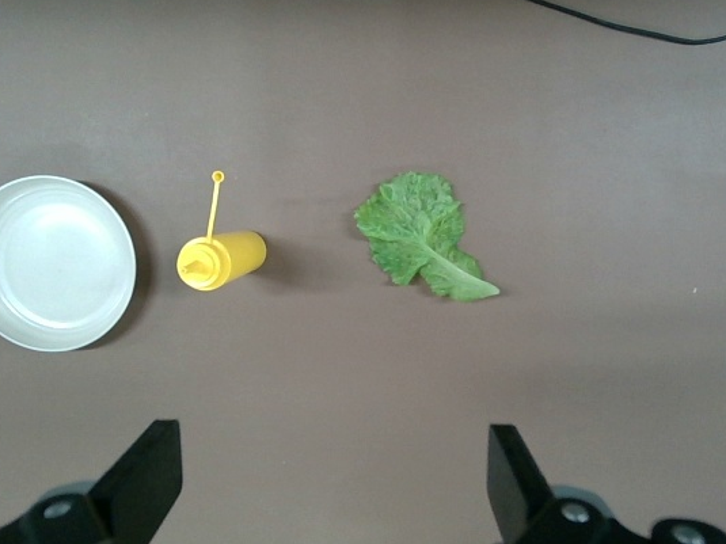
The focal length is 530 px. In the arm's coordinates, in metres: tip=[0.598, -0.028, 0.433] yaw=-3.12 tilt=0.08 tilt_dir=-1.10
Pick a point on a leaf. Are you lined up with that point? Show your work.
Leaf: at (411, 221)
Going straight down, the gripper lands at: (375, 281)
Error right in the image ≈ 0.040 m
Error up in the image ≈ 0.067 m
Image right, in the arm's axes = (cos(yaw), sin(yaw)) = (cos(-3.12), sin(-3.12)) = (-1.000, -0.022)
Image up, in the arm's axes = (-sin(yaw), cos(yaw)) = (0.022, -1.000)
Move = error right × image right + error up × image up = 0.040 × (-1.000, -0.022) + 0.067 × (0.022, -1.000) = (-0.039, -0.068) m
Goal = tip + move = (0.598, -0.028) + (-0.039, -0.068) = (0.559, -0.096) m
Length of the move = √((-0.039)² + (-0.068)²) = 0.078 m
Lined up (within 0.02 m)? 0.078 ≥ 0.02, so no
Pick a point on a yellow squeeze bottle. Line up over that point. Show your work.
Yellow squeeze bottle: at (212, 259)
Going straight down, the gripper lands at: (375, 281)
Error right in the image ≈ -0.135 m
Error up in the image ≈ 0.037 m
Image right, in the arm's axes = (cos(yaw), sin(yaw)) = (cos(-3.12), sin(-3.12)) = (-1.000, -0.022)
Image up, in the arm's axes = (-sin(yaw), cos(yaw)) = (0.022, -1.000)
Move = error right × image right + error up × image up = -0.135 × (-1.000, -0.022) + 0.037 × (0.022, -1.000) = (0.136, -0.034) m
Goal = tip + move = (0.598, -0.028) + (0.136, -0.034) = (0.734, -0.062) m
Length of the move = √(0.136² + (-0.034)²) = 0.140 m
Lined up before the move (within 0.02 m)? 0.140 ≥ 0.02, so no
